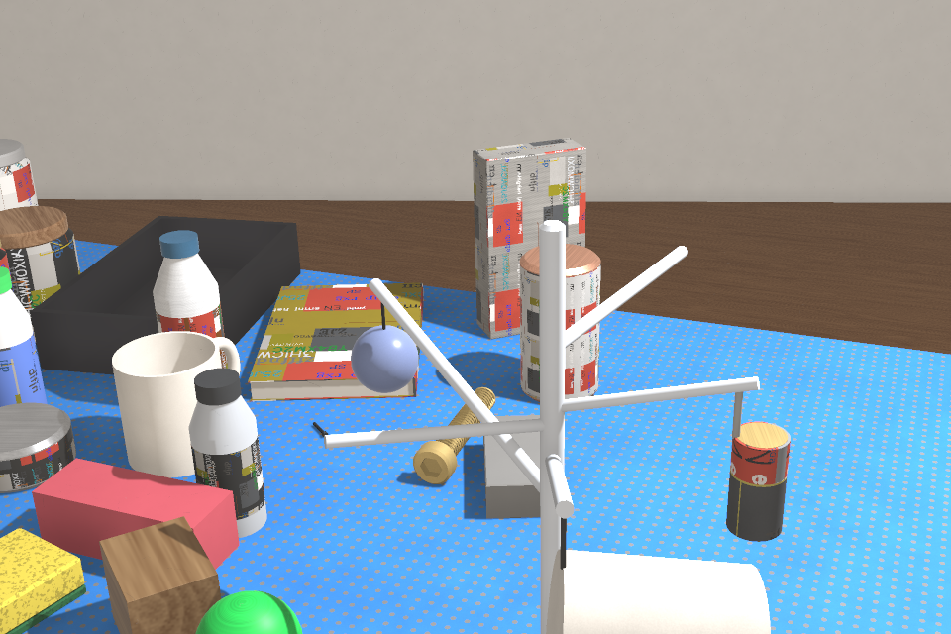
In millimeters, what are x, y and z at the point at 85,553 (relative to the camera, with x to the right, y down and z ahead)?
(-266, 161, 817)

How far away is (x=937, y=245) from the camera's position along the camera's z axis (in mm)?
3392

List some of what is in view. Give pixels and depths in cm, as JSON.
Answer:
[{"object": "bottle", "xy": [228, 446], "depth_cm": 80.3}, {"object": "mug", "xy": [164, 396], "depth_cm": 87.9}]

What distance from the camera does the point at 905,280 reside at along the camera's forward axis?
10.381 feet

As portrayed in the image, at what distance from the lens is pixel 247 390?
103.4cm

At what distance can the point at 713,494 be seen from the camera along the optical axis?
0.868m

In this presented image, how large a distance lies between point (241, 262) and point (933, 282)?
2.368 metres

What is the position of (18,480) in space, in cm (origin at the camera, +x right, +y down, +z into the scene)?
(-33.9, 12.2, 88.8)

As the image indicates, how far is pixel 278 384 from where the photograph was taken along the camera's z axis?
3.320 ft

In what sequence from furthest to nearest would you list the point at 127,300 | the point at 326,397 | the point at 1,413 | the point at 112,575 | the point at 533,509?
the point at 127,300 → the point at 326,397 → the point at 1,413 → the point at 533,509 → the point at 112,575

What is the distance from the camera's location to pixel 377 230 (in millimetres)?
3620

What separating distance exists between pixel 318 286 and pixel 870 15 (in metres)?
2.792

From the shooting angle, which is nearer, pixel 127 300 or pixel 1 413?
pixel 1 413

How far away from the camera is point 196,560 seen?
0.712 meters

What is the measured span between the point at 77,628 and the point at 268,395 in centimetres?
30.6

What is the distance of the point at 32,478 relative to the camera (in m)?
0.892

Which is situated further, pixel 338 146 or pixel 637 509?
pixel 338 146

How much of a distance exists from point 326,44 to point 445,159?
1.678 ft
